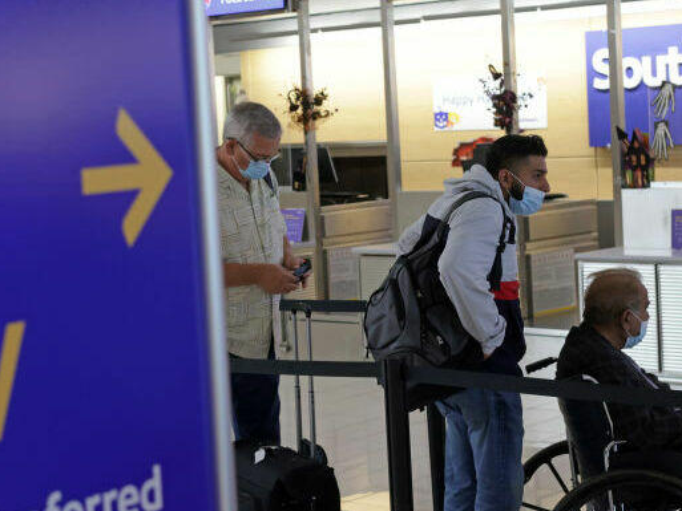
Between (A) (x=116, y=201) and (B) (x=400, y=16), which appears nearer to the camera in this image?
(A) (x=116, y=201)

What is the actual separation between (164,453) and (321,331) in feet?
34.0

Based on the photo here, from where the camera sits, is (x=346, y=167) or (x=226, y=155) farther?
(x=346, y=167)

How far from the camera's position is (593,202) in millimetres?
12345

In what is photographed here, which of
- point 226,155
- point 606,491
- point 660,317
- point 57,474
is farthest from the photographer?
point 660,317

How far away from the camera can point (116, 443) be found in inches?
50.9

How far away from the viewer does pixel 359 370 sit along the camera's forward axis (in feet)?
13.9

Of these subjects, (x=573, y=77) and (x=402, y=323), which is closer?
(x=402, y=323)

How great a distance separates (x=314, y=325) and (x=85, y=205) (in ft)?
33.9

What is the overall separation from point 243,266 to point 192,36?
3.60 metres

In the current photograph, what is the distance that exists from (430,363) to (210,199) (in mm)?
2919

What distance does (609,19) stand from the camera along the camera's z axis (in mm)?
10849

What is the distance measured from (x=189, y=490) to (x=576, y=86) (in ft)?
42.0

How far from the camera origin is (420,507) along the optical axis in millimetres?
6129

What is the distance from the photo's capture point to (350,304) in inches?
215

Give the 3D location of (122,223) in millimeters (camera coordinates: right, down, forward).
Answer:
(-194, -28, 1288)

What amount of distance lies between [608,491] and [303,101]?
929cm

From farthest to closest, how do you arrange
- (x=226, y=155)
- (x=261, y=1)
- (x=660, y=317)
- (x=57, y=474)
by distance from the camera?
(x=261, y=1)
(x=660, y=317)
(x=226, y=155)
(x=57, y=474)

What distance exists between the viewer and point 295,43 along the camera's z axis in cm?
1407

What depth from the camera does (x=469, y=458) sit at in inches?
173

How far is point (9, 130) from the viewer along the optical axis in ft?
3.93

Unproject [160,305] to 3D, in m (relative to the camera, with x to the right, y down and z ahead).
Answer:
(-0.16, 0.05, 1.32)

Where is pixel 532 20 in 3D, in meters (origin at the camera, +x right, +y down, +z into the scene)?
(1.78, -2.19, 13.76)
